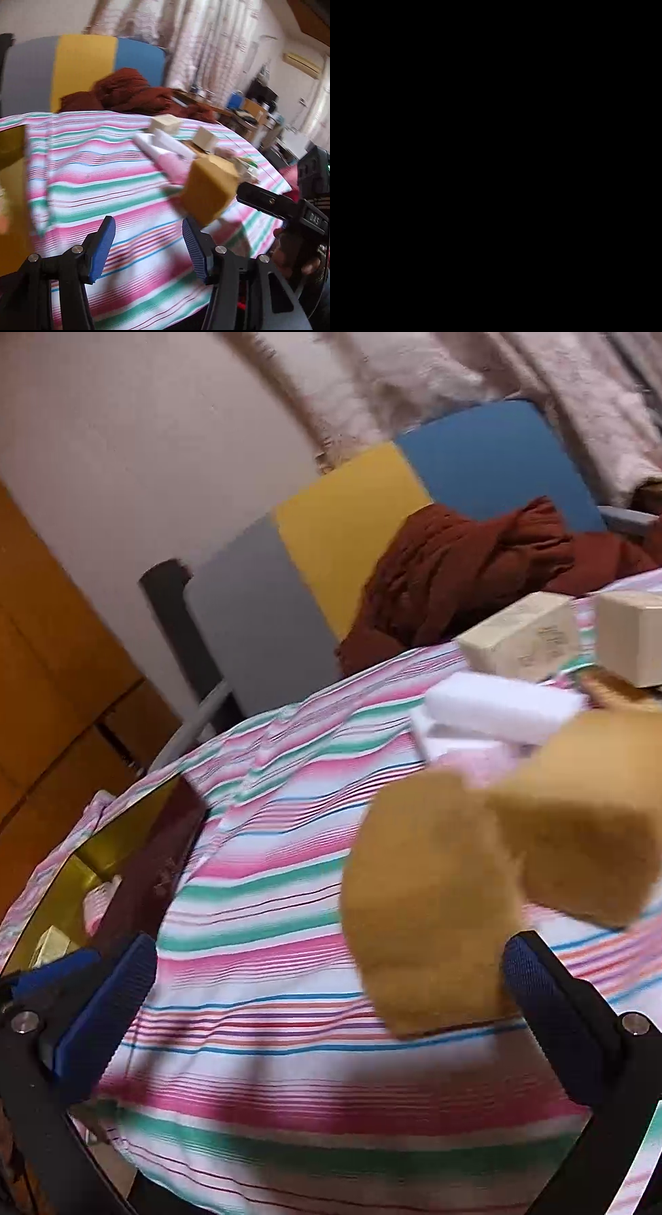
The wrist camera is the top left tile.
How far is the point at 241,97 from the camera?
6.161 feet

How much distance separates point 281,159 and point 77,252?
2.778 meters

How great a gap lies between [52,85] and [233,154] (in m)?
0.974

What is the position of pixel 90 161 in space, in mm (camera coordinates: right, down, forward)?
(-131, -7, 252)

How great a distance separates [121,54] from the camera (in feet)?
2.617

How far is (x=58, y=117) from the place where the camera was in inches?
14.25

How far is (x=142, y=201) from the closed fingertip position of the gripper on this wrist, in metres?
0.106

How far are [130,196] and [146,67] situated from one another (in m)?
1.024

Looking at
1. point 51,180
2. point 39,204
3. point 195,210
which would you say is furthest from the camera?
point 195,210

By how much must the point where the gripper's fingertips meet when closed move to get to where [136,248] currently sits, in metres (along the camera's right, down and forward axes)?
(-0.019, 0.054, 0.037)

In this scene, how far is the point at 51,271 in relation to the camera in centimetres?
4.7

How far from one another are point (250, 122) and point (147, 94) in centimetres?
172.3

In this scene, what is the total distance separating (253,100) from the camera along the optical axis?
2.014 meters

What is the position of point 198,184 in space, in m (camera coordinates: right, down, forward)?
(0.049, 0.028, 0.220)

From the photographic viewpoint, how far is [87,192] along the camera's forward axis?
0.666 ft

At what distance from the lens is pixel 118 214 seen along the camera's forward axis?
196 millimetres

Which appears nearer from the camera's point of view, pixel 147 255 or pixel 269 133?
pixel 147 255

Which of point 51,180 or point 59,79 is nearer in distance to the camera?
point 51,180

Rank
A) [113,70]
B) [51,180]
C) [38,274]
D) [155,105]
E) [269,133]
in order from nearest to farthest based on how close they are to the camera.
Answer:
[38,274] < [51,180] < [155,105] < [113,70] < [269,133]

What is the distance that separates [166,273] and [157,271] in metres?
0.011

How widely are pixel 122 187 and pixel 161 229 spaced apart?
0.300 feet

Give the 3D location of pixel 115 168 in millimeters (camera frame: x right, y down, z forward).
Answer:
(-87, 6, 266)

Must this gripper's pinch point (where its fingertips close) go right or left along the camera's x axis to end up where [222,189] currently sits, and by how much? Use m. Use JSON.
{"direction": "right", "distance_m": 0.089}

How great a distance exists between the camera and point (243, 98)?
1911 millimetres

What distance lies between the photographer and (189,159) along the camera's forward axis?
35.1 cm

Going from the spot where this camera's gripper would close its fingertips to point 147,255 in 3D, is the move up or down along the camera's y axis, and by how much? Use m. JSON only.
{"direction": "down", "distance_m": 0.062}
